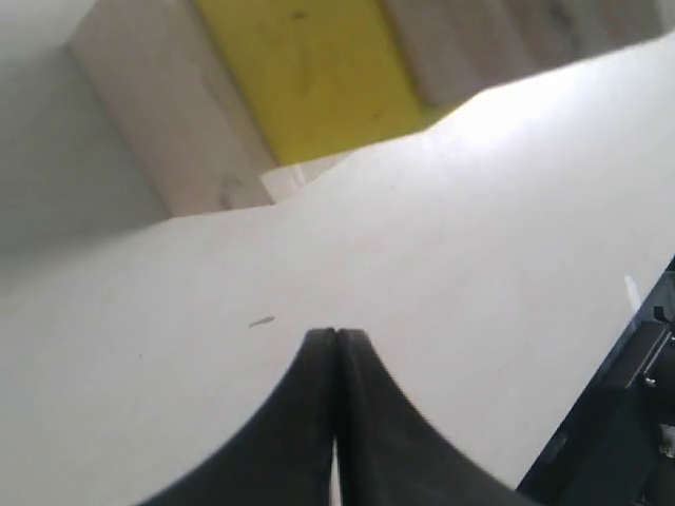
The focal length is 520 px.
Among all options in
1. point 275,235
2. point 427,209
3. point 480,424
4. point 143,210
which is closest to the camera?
point 143,210

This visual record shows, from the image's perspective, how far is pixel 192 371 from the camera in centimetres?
22.6

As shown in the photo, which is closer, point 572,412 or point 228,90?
point 228,90

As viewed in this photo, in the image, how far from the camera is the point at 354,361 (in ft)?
0.323

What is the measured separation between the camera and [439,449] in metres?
0.072

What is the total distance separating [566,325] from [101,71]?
0.398 m

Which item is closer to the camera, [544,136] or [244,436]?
[244,436]

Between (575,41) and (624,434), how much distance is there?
0.456m

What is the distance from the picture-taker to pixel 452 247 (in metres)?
0.344

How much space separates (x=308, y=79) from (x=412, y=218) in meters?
0.197

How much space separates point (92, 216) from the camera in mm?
202

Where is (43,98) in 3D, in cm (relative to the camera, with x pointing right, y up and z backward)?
(-10.7, 4.8, -19.2)

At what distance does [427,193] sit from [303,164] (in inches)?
6.92

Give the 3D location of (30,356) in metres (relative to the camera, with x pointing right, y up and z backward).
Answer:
(-0.109, -0.045, -0.187)

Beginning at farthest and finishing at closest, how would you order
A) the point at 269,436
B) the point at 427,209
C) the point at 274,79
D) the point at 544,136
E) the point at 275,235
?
the point at 544,136 > the point at 427,209 > the point at 275,235 > the point at 274,79 > the point at 269,436

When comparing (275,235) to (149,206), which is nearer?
(149,206)

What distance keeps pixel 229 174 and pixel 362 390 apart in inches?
3.87

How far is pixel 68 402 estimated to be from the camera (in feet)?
0.637

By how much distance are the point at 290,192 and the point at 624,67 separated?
1.630 ft

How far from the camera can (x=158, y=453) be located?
0.706ft

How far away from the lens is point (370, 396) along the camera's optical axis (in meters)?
0.086

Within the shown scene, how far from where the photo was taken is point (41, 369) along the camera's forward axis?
189 mm

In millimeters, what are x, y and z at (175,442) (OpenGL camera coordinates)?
(-67, -89, -220)
